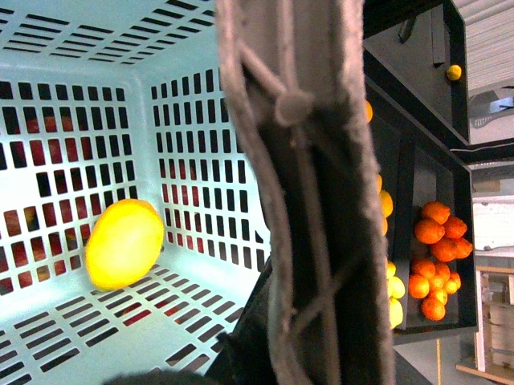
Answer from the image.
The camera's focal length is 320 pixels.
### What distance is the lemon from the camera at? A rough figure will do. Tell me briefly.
From the viewpoint of this photo, the lemon is 28 cm away.

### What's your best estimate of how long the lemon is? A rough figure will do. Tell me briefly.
Along its longest axis, the lemon measures 9 cm.

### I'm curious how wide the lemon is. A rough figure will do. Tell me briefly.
For the lemon, the width is 6 cm.

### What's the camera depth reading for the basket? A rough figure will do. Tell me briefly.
The basket sits 26 cm from the camera.

